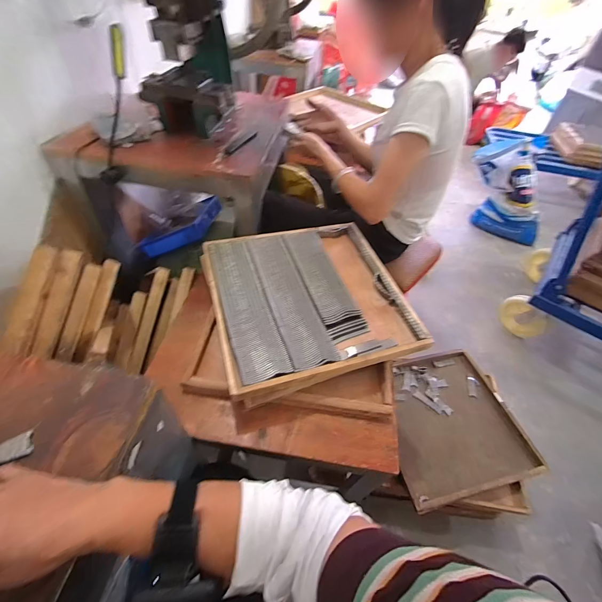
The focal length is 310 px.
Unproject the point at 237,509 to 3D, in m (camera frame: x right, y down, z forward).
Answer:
(-0.058, 0.188, 0.277)

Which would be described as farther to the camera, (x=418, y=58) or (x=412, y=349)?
(x=418, y=58)

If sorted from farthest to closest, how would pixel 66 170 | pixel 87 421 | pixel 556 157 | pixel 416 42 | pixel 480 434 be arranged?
pixel 556 157 → pixel 480 434 → pixel 66 170 → pixel 416 42 → pixel 87 421

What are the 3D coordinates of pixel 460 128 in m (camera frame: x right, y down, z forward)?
(0.358, -0.387, 0.686)

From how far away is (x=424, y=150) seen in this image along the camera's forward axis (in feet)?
2.188

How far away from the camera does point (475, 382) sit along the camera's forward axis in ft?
3.306

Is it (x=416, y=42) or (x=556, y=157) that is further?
(x=556, y=157)

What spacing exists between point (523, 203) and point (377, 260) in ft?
4.905

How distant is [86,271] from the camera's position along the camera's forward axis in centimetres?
61.0

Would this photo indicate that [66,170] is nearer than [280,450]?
No

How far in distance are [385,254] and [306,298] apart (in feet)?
1.210

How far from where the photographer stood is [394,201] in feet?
2.518

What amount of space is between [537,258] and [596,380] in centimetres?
66.8

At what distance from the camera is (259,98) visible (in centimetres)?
104.4

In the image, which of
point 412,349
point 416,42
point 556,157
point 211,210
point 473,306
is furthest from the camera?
point 556,157

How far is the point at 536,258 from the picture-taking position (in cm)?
166.1

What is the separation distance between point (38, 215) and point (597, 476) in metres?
1.816

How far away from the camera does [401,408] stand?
3.067ft

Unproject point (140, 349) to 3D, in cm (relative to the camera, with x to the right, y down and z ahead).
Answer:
(-39.4, 12.0, 75.2)

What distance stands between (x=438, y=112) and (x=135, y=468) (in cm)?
79.0

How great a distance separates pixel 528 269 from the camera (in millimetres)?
1692

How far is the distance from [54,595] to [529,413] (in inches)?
54.49

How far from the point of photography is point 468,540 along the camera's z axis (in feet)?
2.918
